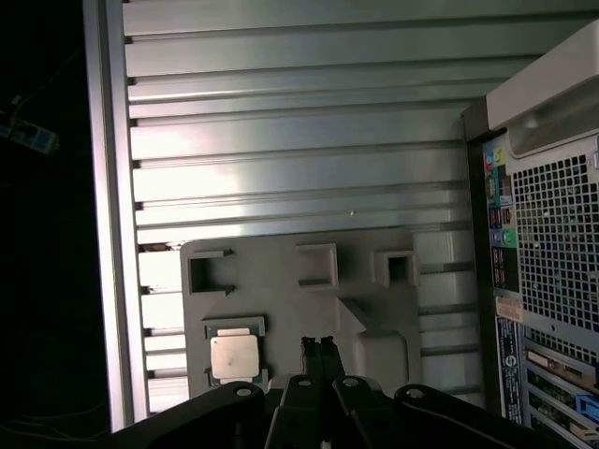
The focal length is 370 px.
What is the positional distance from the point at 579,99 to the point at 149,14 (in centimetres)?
36.1

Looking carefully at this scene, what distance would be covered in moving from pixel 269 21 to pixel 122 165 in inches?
7.70

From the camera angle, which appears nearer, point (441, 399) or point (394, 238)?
point (441, 399)

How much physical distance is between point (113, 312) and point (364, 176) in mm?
269

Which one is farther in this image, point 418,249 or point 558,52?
point 418,249

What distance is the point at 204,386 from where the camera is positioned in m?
0.335

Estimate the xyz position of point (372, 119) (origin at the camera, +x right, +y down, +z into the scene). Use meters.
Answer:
(0.072, -0.107, 0.353)

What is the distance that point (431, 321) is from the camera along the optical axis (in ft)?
1.158

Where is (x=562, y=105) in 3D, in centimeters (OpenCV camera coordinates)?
(18.1, -8.7, 25.1)

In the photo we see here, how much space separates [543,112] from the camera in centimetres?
28.0

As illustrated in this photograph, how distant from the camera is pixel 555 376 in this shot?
28.9cm

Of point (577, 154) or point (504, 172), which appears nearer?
point (577, 154)

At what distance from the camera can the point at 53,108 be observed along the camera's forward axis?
3.822 feet

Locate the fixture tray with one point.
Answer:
(309,289)

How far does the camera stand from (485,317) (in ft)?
1.105

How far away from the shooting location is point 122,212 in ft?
1.139

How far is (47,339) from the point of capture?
45.88 inches

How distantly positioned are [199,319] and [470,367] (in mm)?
261
